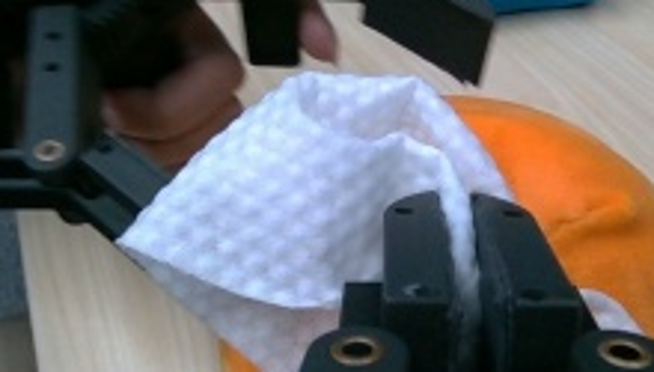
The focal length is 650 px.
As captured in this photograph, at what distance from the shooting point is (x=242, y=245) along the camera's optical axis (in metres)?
0.098

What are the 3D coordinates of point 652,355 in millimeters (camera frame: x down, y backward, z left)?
(18, -64, -34)

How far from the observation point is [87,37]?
163 millimetres

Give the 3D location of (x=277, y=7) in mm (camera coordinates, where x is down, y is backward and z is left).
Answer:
(-52, -193, 14)

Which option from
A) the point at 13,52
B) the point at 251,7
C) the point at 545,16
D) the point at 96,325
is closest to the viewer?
the point at 13,52

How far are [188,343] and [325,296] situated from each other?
6.57 inches

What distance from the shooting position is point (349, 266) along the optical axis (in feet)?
0.329

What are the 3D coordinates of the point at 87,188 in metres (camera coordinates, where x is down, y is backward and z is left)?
(0.001, -0.140, 0.050)

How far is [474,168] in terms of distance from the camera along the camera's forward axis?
11.0 centimetres

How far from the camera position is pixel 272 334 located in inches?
4.26

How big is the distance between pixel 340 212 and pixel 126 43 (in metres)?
0.102

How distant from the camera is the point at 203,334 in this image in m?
0.254

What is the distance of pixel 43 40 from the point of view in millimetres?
156

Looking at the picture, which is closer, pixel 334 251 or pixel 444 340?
pixel 444 340

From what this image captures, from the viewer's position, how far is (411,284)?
0.075m

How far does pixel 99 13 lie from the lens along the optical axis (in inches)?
6.59

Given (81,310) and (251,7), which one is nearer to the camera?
(251,7)

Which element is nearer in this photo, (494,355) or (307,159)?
(494,355)

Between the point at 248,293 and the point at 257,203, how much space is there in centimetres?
1.3

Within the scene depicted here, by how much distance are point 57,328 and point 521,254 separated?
234mm

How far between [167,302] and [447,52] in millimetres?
158

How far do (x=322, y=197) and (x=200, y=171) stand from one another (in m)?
0.020

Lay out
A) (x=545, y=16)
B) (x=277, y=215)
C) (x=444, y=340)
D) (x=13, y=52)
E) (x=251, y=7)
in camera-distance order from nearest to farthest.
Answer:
(x=444, y=340), (x=277, y=215), (x=13, y=52), (x=251, y=7), (x=545, y=16)
